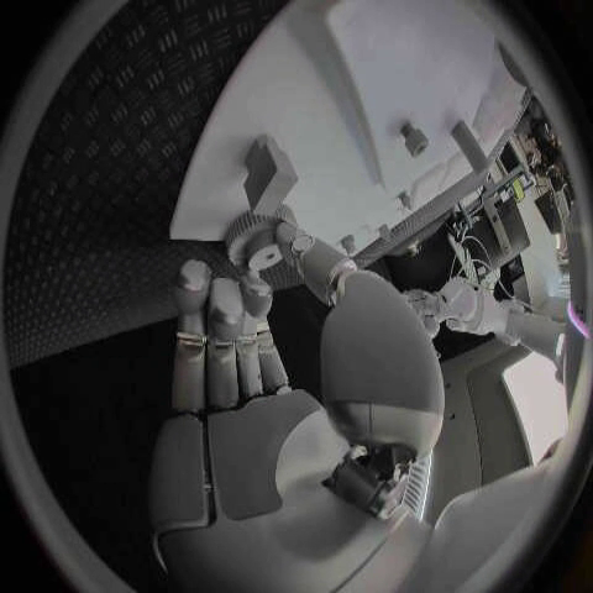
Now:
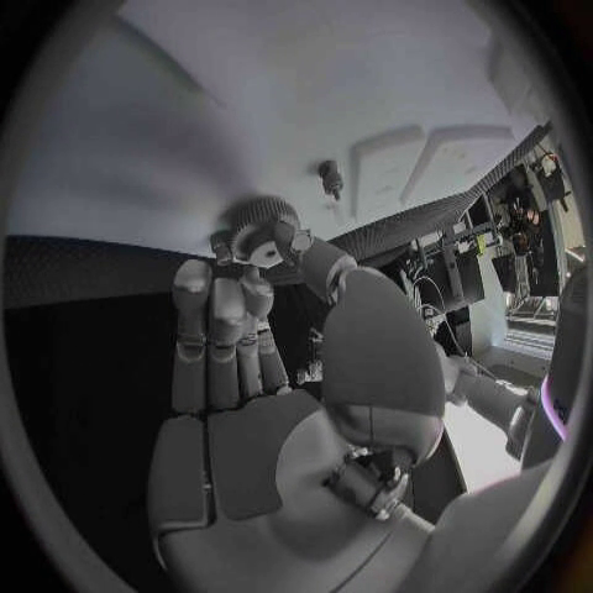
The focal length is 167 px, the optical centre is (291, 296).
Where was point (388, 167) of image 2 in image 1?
[429, 184]
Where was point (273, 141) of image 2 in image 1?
[386, 192]
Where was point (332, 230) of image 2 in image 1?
[397, 220]
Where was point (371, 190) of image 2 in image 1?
[421, 195]
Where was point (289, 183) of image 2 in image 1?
[386, 205]
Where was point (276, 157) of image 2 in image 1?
[385, 197]
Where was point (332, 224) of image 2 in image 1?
[398, 216]
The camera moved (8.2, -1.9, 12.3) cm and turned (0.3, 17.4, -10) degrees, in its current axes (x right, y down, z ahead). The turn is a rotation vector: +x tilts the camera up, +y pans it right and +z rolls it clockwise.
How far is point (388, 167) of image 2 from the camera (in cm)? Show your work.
In image 1: (429, 184)
Lens distortion: too large to triangulate
Depth by eye ≈ 9.7 cm
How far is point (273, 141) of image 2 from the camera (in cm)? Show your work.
In image 1: (386, 192)
Lens distortion: too large to triangulate
Depth by eye ≈ 7.0 cm
